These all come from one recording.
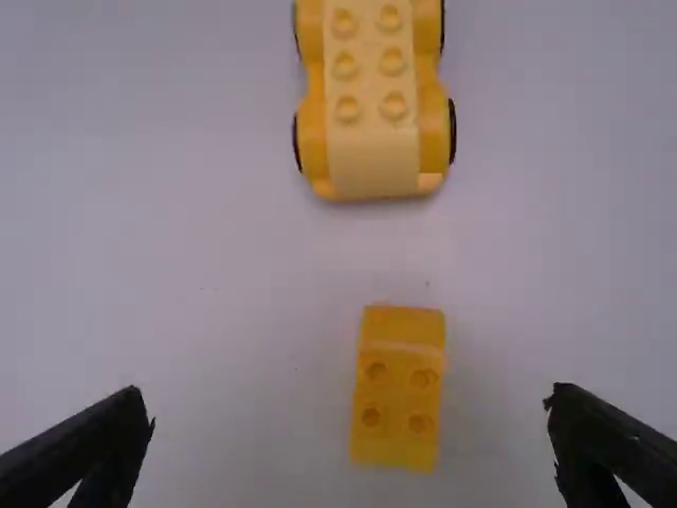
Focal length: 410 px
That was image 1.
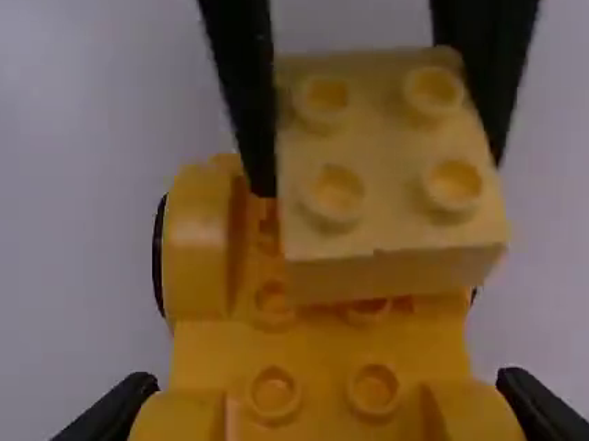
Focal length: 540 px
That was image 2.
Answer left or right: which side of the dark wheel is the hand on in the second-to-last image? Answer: Left
